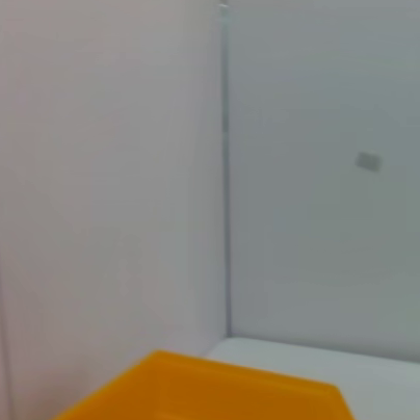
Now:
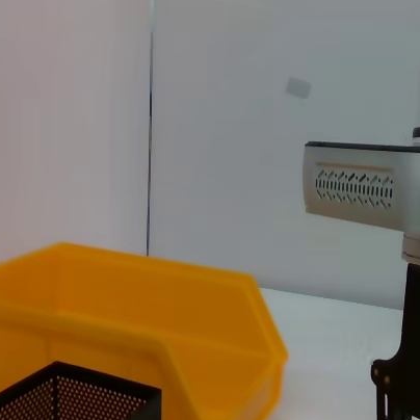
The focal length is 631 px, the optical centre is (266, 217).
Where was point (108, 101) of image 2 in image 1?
[188, 191]
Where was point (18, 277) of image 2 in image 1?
[124, 394]
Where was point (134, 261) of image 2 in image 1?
[228, 370]
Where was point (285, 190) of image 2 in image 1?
[360, 259]
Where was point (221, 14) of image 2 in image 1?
[289, 95]
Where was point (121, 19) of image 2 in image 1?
[195, 113]
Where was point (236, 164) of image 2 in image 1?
[311, 235]
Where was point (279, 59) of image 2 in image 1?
[346, 135]
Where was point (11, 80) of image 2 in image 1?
[104, 199]
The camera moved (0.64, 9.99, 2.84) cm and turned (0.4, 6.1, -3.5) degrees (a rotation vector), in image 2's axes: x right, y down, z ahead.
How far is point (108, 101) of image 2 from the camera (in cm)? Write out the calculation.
Same point in image 1: (188, 191)
Lens distortion: small
Corrected for the turn = (188, 191) rotated by (-0.4, -6.1, 3.5) degrees = (120, 188)
Disparity in y = 188 - 101 = 87 px
Pixels from centre = 188 - 217 = -29 px
Depth = (focal length × move down - pixels from centre × move ahead) / disparity = (631 × 9.99 - (-29) × 2.84) / 87 = (6303.69 - (-82.36)) / 87 = 6386.05 / 87 = 73.4 cm
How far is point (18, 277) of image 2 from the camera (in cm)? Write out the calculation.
Same point in image 1: (124, 394)
Lens distortion: small
Corrected for the turn = (124, 394) rotated by (-0.4, -6.1, 3.5) degrees = (40, 393)
Disparity in y = 393 - 277 = 116 px
Pixels from centre = 393 - 217 = 176 px
Depth = (focal length × move down - pixels from centre × move ahead) / disparity = (631 × 9.99 - 176 × 2.84) / 116 = (6303.69 - 499.84) / 116 = 5803.85 / 116 = 50.0 cm
